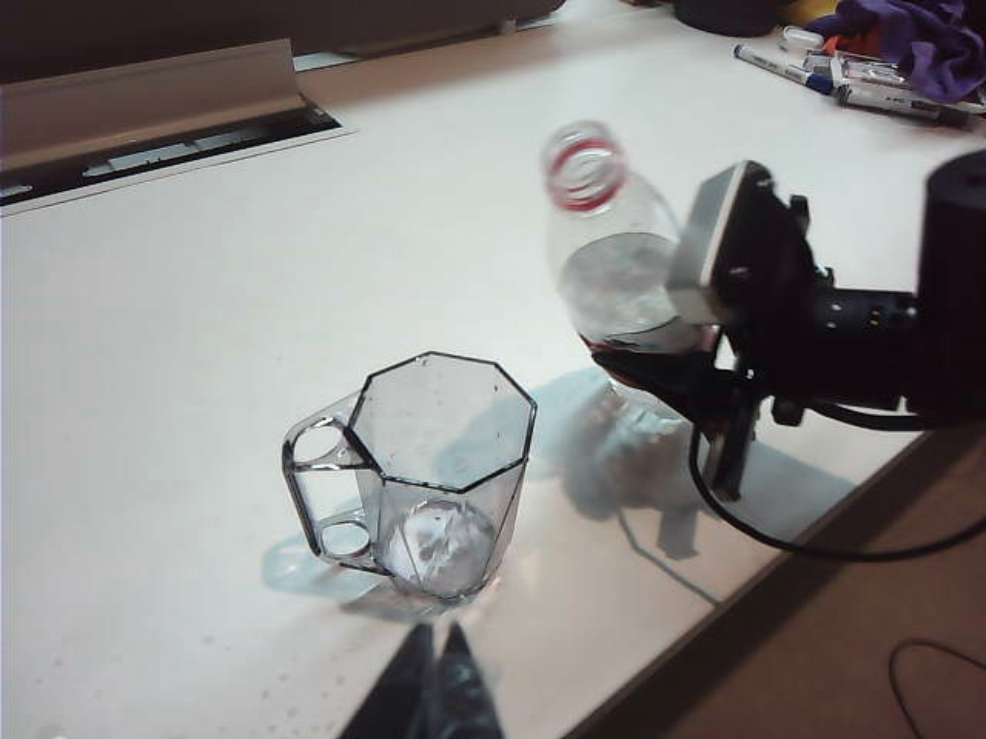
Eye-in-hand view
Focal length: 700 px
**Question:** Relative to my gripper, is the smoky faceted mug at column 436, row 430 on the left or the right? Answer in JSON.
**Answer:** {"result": "left"}

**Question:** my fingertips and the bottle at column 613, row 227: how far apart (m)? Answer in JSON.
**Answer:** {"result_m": 0.251}

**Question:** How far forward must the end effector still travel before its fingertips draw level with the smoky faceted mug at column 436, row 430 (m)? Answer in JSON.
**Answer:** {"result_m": 0.213}

